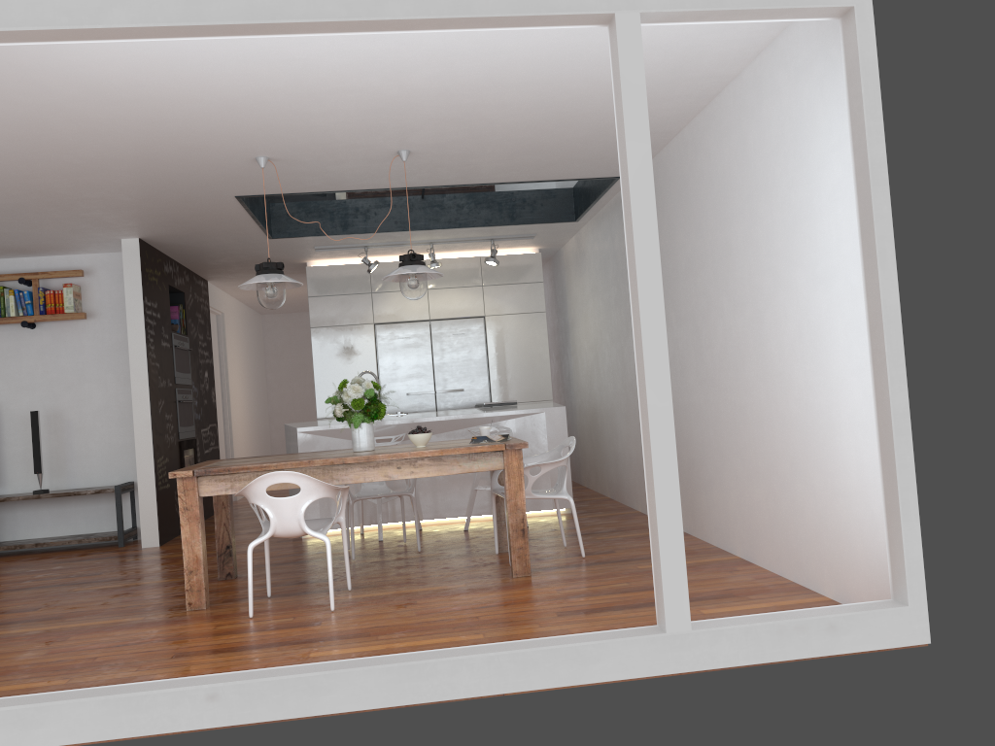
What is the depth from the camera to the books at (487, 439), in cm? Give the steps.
Opposite edges: (470, 440), (510, 437)
Physical size parallel to the image plane ≈ 23.5 cm
Apparent size = √((510 - 470)² + (440 - 437)²) = 40 px
Focal length ≈ 860 px
Distance from the camera = focal length × physical size / apparent size = 860 × 23.5 / 40 = 505.2 cm
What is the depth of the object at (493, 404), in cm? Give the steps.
Opposite edges: (474, 406), (517, 404)
Physical size parallel to the image plane ≈ 38.1 cm
Apparent size = √((517 - 474)² + (406 - 404)²) = 43 px
Distance from the camera = focal length × physical size / apparent size = 860 × 38.1 / 43 = 762.0 cm
